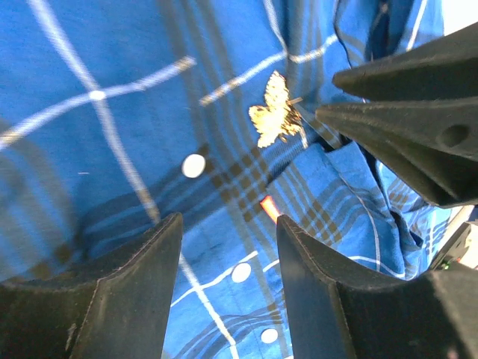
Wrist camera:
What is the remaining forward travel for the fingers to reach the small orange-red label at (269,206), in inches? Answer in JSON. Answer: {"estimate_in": 1.2}
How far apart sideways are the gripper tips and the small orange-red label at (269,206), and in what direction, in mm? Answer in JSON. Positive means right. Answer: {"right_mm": 25}
